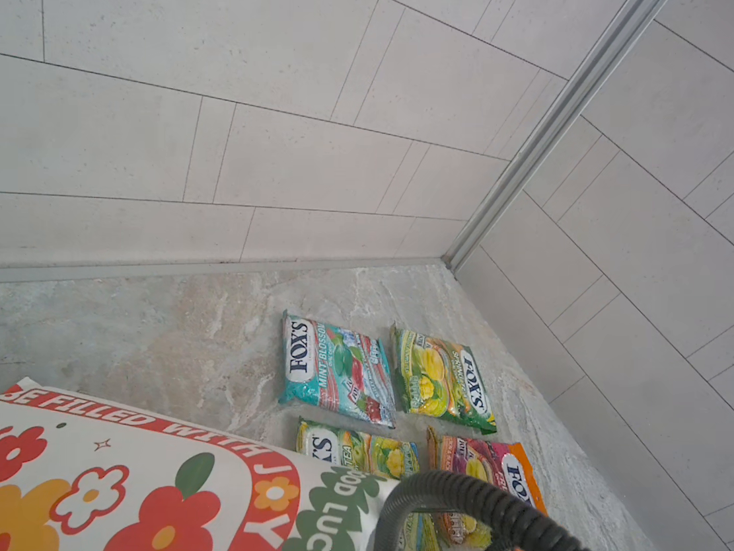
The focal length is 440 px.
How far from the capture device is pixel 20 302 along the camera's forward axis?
41.4cm

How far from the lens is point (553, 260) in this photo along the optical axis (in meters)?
0.791

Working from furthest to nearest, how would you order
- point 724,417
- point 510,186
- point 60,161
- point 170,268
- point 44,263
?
1. point 510,186
2. point 724,417
3. point 170,268
4. point 44,263
5. point 60,161

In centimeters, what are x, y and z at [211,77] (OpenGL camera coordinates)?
(-15.6, 17.8, -45.1)

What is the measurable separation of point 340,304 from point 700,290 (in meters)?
0.499

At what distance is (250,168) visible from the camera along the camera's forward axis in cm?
54.4

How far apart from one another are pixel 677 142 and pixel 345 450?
60.1cm

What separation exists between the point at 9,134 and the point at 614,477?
0.896m

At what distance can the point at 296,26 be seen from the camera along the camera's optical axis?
18.34 inches

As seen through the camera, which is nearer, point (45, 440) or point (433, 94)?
point (45, 440)

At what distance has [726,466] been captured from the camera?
2.033 ft

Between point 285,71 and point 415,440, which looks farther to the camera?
point 415,440

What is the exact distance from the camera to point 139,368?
425 mm

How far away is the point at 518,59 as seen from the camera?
664 mm

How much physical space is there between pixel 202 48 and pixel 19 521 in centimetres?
40.1

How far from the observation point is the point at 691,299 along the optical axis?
0.655 m

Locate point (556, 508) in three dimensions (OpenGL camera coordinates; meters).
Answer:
(0.250, -0.293, -0.573)

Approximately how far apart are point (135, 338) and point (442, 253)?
0.626 m

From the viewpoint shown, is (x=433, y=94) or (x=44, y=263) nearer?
(x=44, y=263)

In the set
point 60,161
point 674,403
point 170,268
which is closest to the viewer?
point 60,161

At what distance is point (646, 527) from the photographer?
68.2cm

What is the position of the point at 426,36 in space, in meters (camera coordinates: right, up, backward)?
(0.064, 0.252, -0.559)

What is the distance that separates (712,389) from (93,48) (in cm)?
81.7
